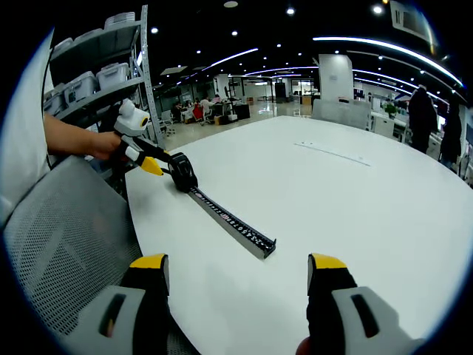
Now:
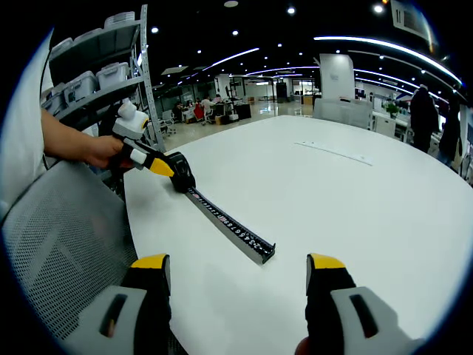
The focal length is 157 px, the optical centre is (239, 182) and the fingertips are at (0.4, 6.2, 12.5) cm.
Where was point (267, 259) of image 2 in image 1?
[268, 254]
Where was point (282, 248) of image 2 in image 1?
[283, 244]
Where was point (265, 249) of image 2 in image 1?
[266, 244]
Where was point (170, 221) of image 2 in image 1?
[173, 220]
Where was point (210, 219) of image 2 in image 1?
[213, 217]
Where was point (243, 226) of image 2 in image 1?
[245, 224]
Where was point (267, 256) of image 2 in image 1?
[268, 251]
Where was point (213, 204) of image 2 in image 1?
[216, 203]
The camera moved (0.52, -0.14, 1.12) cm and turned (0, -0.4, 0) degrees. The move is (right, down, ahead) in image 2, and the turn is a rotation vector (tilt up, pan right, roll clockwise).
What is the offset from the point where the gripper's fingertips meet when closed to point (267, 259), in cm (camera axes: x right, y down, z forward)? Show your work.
Same point in image 1: (268, 254)
Lens distortion: small
With the camera's turn undone = (268, 254) rotated by (0, 0.4, 0) degrees = (269, 254)
Disparity in y = 254 - 259 = -5 px, too small to triangulate
Estimated depth ≈ 18.5 cm
Right of the camera ≈ 3.6 cm
Down from the camera ≈ 10.0 cm
Offset = (right, down, depth) - fingertips = (3.6, 10.0, 18.5) - (0.4, 6.2, 12.5) = (3.2, 3.8, 6.0) cm
Between the fingers? no
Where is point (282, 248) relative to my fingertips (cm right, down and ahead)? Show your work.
Same point in image 1: (283, 244)
Lens distortion: small
With the camera's turn undone = (283, 244) rotated by (0, 0.4, 0) degrees = (284, 244)
Disparity in y = 244 - 248 = -4 px, too small to triangulate
Estimated depth ≈ 20.3 cm
Right of the camera ≈ 6.2 cm
Down from the camera ≈ 9.3 cm
Offset = (right, down, depth) - fingertips = (6.2, 9.3, 20.3) - (0.4, 6.2, 12.5) = (5.8, 3.1, 7.8) cm
Between the fingers? no
